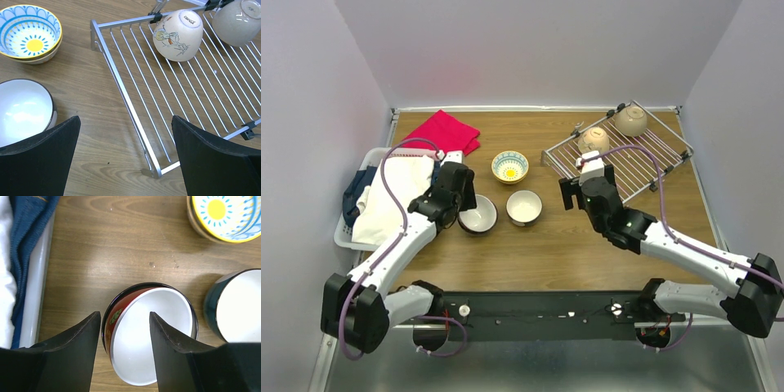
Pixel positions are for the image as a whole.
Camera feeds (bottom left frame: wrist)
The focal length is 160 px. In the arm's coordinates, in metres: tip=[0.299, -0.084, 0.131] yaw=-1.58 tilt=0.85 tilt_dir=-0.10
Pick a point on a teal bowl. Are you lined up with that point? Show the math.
Teal bowl: pixel (238, 306)
Spot straight below the gripper: (124, 314)
Error right in the image ≈ 0.189 m
Error up in the image ≈ -0.002 m
Image right, in the arm's axes = (cos(yaw), sin(yaw)) = (cos(-1.58), sin(-1.58)) = (-0.009, -1.000)
Image up, in the arm's axes = (-sin(yaw), cos(yaw)) = (1.000, -0.009)
Move = error right * image right + error up * image up = 0.189 * (-0.009, -1.000) + (-0.002) * (1.000, -0.009) = (-0.004, -0.189) m
Target = tip + move = (0.299, -0.084) + (-0.004, -0.189) = (0.295, -0.273) m
Distance to move = sqrt((-0.004)^2 + (-0.189)^2) = 0.189 m
Lined up (within 0.02 m)? 0.189 >= 0.02, so no
